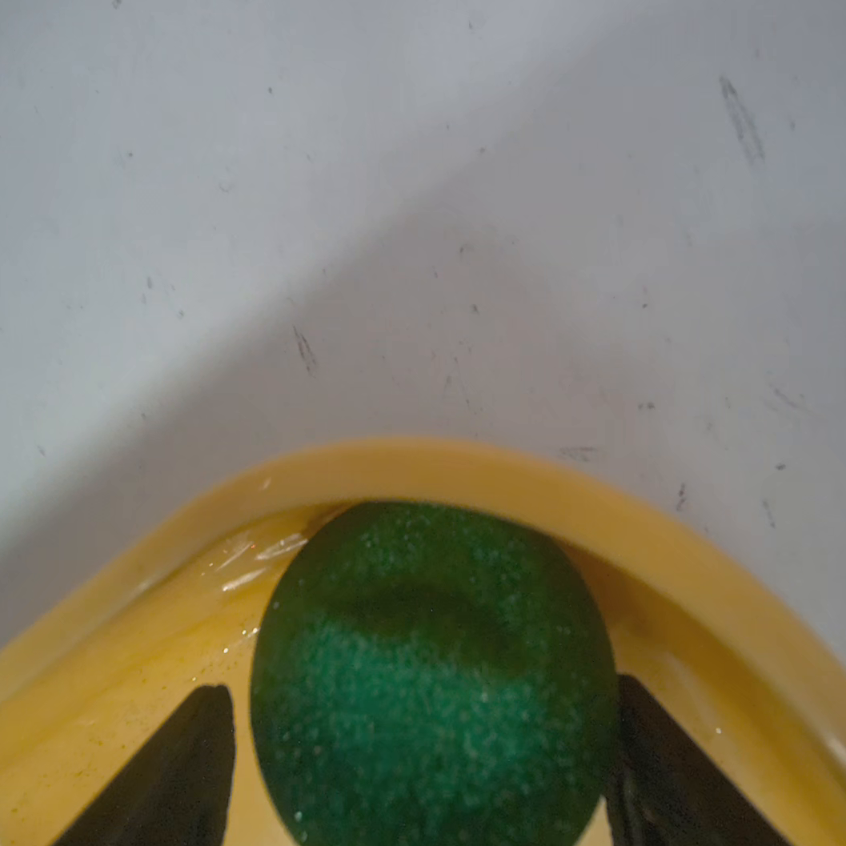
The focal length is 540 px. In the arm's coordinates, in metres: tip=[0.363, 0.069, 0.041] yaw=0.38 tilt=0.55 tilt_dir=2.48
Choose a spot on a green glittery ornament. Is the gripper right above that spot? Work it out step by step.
Green glittery ornament: pixel (434, 682)
Where the gripper would land: (372, 710)
Error right in the picture ≈ 0.016 m
Error up in the picture ≈ 0.017 m
Picture right, in the arm's axes = (cos(yaw), sin(yaw)) = (cos(0.38), sin(0.38)) = (0.929, 0.371)
Picture up, in the arm's axes = (-sin(yaw), cos(yaw)) = (-0.371, 0.929)
Move = error right × picture right + error up × picture up = 0.016 × (0.929, 0.371) + 0.017 × (-0.371, 0.929) = (0.009, 0.022) m
Goal = tip + move = (0.363, 0.069) + (0.009, 0.022) = (0.372, 0.091) m
Length of the move = √(0.009² + 0.022²) = 0.024 m
Lined up (within 0.02 m)? 0.024 ≥ 0.02, so no
